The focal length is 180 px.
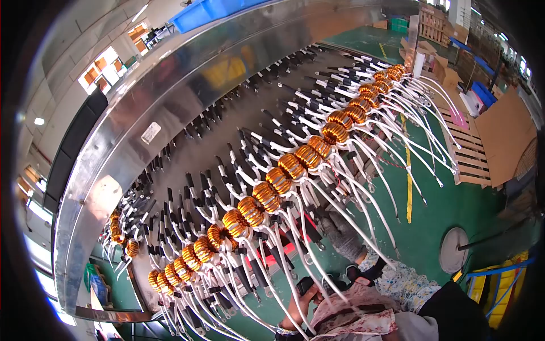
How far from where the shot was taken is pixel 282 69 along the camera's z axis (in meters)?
0.77

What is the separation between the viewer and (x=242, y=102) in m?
0.77

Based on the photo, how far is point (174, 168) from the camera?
2.109 feet

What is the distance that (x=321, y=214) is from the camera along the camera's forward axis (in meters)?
0.39

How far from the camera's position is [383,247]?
3.468 feet

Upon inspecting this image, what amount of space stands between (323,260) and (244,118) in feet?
3.52

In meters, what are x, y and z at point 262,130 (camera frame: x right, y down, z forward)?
(-0.067, -0.132, 0.565)

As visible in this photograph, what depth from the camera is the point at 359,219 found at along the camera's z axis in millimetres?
1144

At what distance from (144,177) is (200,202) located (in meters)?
0.46

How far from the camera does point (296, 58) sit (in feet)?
2.59

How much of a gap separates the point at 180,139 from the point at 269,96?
44.7cm

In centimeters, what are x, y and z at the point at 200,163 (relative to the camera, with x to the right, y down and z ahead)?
(-30.2, -2.4, 59.0)

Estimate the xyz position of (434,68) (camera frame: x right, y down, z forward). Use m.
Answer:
(2.512, -1.677, 1.651)

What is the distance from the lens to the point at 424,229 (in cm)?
98.1

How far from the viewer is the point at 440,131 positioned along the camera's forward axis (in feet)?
1.37
